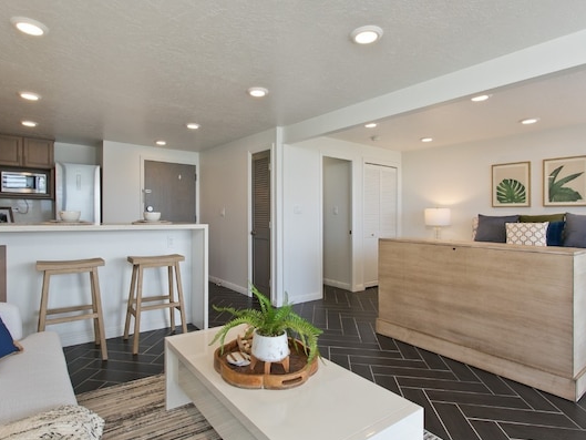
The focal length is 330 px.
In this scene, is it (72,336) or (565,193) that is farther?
(565,193)

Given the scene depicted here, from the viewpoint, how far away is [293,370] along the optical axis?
1.39 metres

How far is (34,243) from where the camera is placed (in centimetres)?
263

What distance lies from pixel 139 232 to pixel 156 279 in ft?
1.67

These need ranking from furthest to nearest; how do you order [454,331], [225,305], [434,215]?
1. [434,215]
2. [225,305]
3. [454,331]

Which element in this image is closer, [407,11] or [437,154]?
[407,11]

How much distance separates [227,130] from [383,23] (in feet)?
9.01

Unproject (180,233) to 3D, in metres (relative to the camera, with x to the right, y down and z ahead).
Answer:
(-1.17, 0.14, 3.38)

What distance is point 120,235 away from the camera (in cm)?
306

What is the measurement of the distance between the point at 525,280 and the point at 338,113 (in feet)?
7.06

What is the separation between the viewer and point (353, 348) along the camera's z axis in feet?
9.65

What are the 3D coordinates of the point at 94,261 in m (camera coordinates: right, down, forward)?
(-1.65, 0.34, 2.69)

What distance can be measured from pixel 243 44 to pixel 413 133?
10.0 feet

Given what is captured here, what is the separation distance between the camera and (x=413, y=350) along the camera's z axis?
292 cm

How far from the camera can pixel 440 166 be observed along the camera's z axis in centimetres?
541

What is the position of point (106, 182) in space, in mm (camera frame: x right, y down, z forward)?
(-2744, -554, 4770)

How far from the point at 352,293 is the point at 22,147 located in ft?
16.7

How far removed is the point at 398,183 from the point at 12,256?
525 cm

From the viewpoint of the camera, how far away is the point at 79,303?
285 centimetres

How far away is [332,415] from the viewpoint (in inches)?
45.9

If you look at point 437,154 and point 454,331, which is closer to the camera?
point 454,331

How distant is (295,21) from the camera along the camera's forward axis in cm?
187

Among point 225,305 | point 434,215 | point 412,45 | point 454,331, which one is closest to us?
point 412,45
